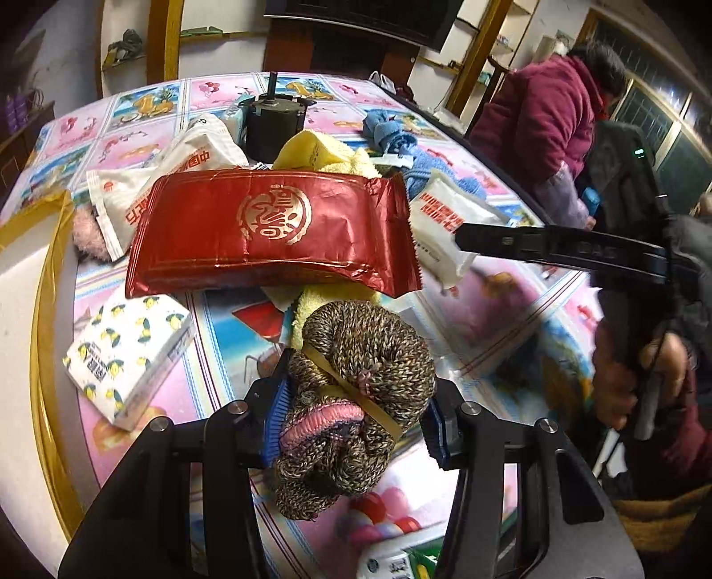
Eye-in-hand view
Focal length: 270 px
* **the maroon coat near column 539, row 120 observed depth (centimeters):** 46.4
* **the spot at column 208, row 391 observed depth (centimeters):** 11.9
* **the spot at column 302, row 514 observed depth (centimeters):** 7.1
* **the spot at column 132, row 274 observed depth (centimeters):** 11.2
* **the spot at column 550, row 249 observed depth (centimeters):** 11.3
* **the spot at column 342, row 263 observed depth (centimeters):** 13.8
